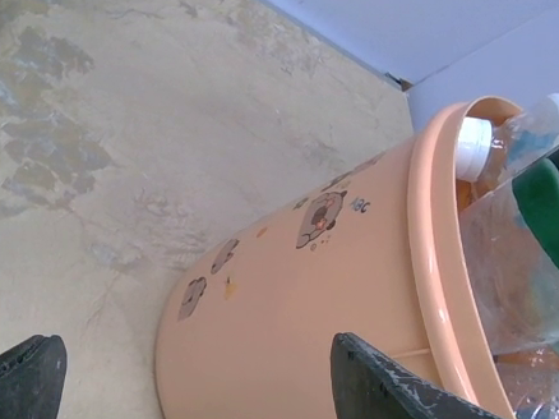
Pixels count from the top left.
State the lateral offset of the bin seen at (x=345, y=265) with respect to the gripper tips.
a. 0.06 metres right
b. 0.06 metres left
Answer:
a. 0.06 metres right
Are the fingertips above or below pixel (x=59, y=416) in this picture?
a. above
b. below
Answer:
a. above
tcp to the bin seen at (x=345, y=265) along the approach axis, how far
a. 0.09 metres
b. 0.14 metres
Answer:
a. 0.09 metres
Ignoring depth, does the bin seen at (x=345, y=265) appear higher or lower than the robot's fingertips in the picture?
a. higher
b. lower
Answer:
a. higher
